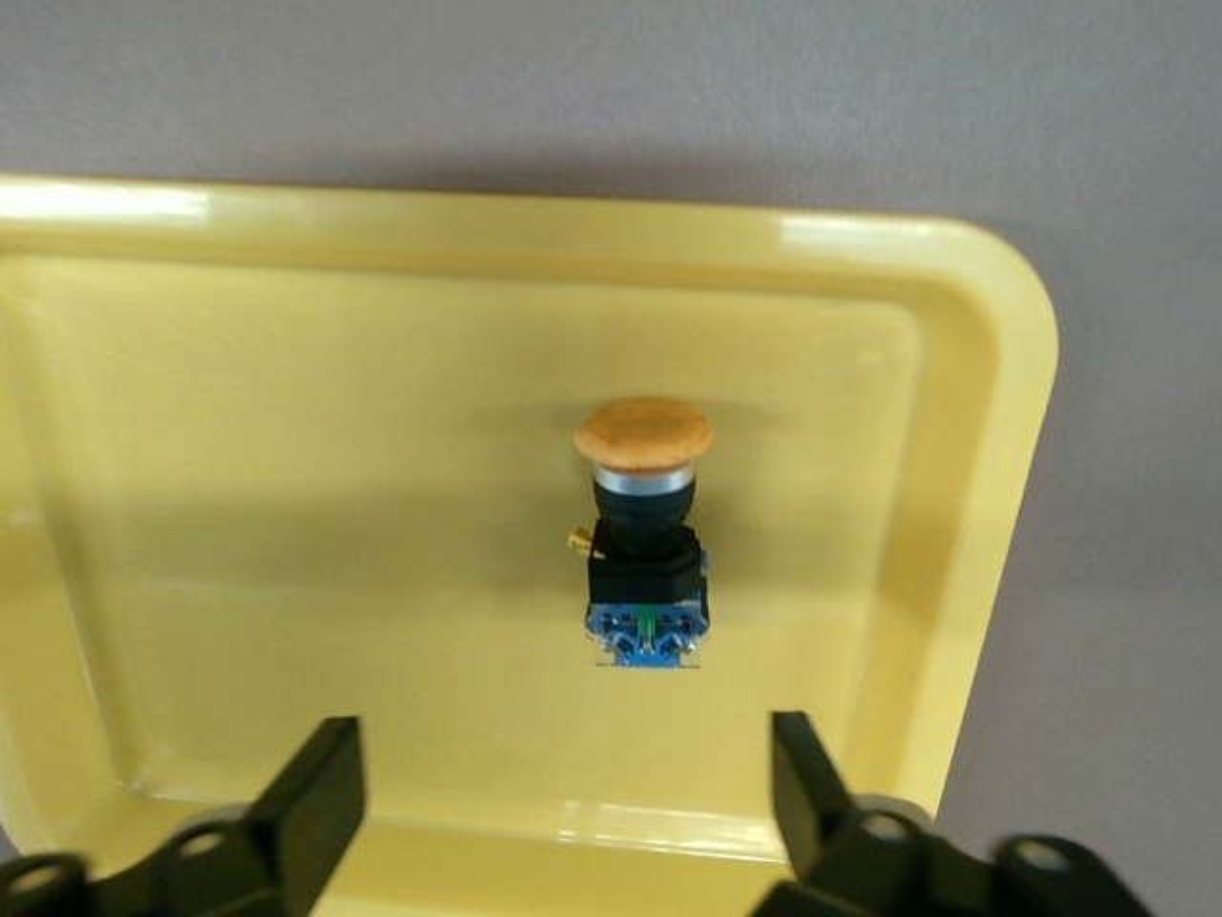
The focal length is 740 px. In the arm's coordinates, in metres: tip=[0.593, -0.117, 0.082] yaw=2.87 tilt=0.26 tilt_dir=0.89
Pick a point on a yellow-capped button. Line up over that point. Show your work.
Yellow-capped button: at (642, 526)
Where the gripper would land: (595, 604)
Gap right in the picture ≈ 0.014 m
Gap up in the picture ≈ 0.025 m
Picture right, in the arm's axes = (cos(yaw), sin(yaw)) = (cos(2.87), sin(2.87)) = (-0.963, 0.268)
Picture up, in the arm's axes = (-sin(yaw), cos(yaw)) = (-0.268, -0.963)
Move = gap right × picture right + gap up × picture up = 0.014 × (-0.963, 0.268) + 0.025 × (-0.268, -0.963) = (-0.020, -0.020) m
New position = tip + move = (0.593, -0.117) + (-0.020, -0.020) = (0.573, -0.137) m
Distance to move = √((-0.020)² + (-0.020)²) = 0.028 m
Lined up before moving (within 0.02 m)? 0.028 ≥ 0.02, so no
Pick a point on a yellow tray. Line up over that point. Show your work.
Yellow tray: at (289, 499)
Where the gripper would land: (595, 604)
Gap right in the picture ≈ -0.105 m
Gap up in the picture ≈ 0.016 m
Picture right, in the arm's axes = (cos(yaw), sin(yaw)) = (cos(2.87), sin(2.87)) = (-0.963, 0.268)
Picture up, in the arm's axes = (-sin(yaw), cos(yaw)) = (-0.268, -0.963)
Move = gap right × picture right + gap up × picture up = -0.105 × (-0.963, 0.268) + 0.016 × (-0.268, -0.963) = (0.097, -0.044) m
New position = tip + move = (0.593, -0.117) + (0.097, -0.044) = (0.690, -0.161) m
Distance to move = √(0.097² + (-0.044)²) = 0.107 m
Lined up before moving (within 0.02 m)? 0.107 ≥ 0.02, so no
